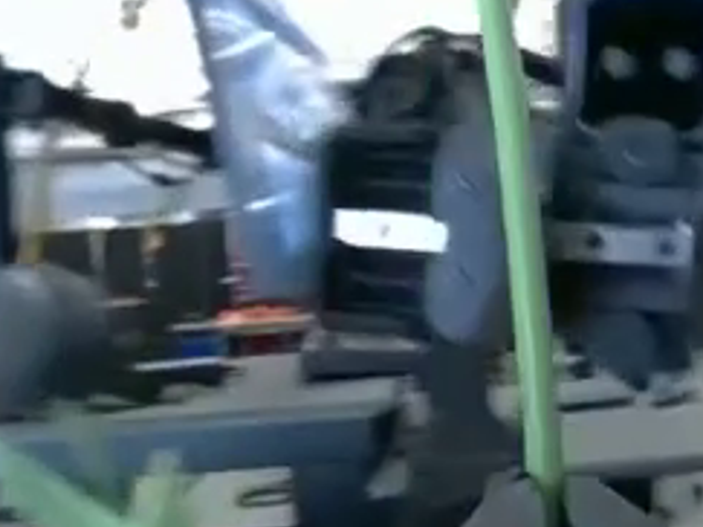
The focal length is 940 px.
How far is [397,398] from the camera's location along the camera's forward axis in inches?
38.95

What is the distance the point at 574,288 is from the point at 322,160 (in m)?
0.08

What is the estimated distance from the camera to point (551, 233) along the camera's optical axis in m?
0.25

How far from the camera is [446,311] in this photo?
0.25m

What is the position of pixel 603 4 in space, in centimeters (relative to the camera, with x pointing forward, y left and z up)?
(27.1, -7.3, 7.4)

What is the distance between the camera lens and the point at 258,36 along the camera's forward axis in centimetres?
112.7

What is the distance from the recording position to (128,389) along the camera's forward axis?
112.1 cm

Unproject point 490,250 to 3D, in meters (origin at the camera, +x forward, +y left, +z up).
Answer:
(0.236, -0.035, 0.003)

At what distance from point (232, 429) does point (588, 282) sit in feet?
2.39

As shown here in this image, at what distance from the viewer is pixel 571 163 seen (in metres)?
0.26

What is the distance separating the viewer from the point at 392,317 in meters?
0.27

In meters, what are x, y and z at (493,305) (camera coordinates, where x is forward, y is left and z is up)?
(0.233, -0.036, -0.011)

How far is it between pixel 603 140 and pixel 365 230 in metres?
0.07

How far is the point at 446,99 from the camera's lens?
0.52 metres

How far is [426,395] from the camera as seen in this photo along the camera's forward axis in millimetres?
615
